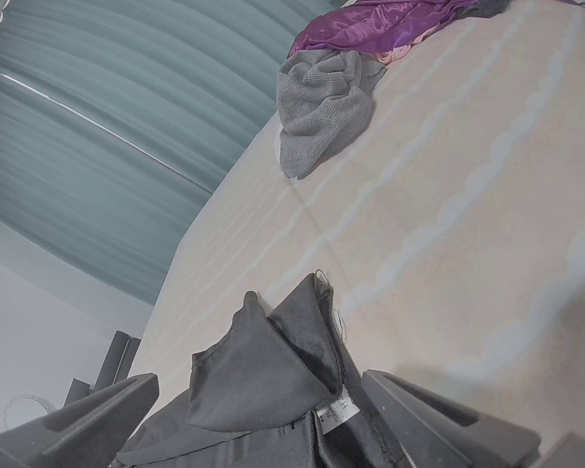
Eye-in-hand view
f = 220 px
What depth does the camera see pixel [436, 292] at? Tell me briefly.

I'd estimate 11.2 cm.

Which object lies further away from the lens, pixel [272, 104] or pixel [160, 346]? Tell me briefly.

Pixel [272, 104], I'd say.

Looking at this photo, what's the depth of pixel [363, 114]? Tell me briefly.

Roughly 26.7 cm from the viewpoint.

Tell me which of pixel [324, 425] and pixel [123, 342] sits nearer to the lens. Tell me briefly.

Pixel [324, 425].

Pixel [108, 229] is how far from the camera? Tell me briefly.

Roughly 163.1 cm from the viewpoint.

